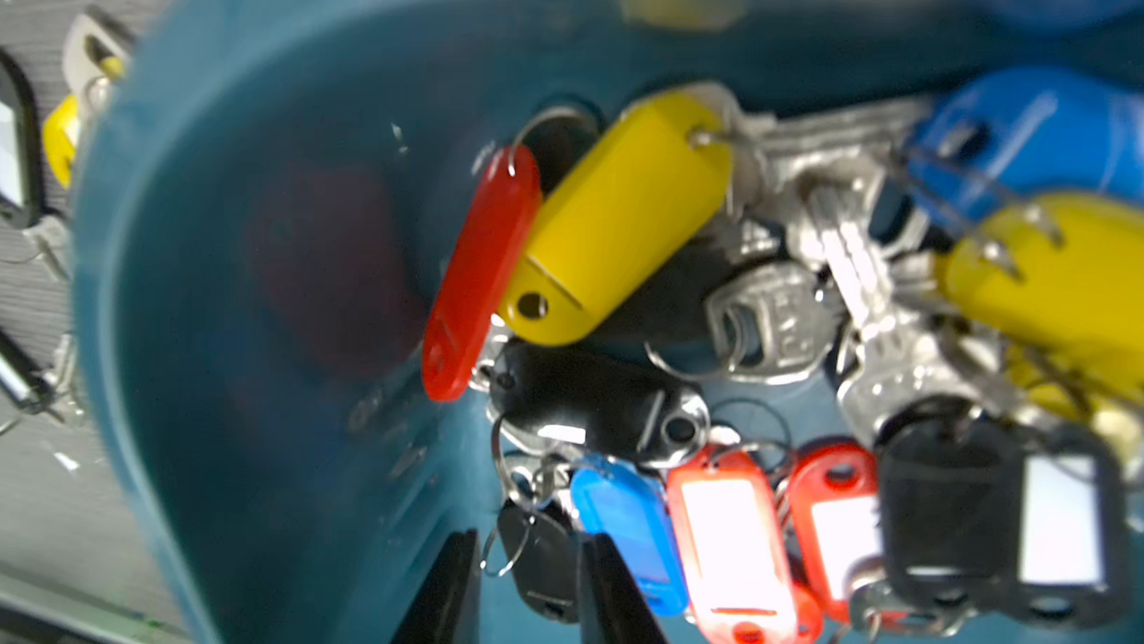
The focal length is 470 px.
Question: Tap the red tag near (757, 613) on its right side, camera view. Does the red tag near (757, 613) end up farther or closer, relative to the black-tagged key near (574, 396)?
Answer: Closer

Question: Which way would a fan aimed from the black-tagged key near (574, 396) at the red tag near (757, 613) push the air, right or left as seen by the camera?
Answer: Right

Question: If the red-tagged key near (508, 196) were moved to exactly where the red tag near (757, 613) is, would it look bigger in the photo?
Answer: No

